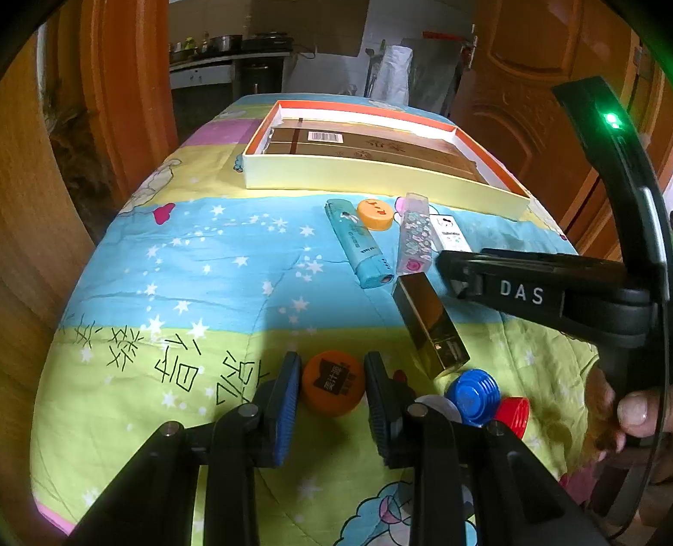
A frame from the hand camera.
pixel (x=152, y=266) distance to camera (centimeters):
14.8
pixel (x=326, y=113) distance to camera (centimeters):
36.4
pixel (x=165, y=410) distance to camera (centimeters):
9.4
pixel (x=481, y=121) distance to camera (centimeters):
80.2
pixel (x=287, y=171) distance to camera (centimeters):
20.8
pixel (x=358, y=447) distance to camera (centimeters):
10.1
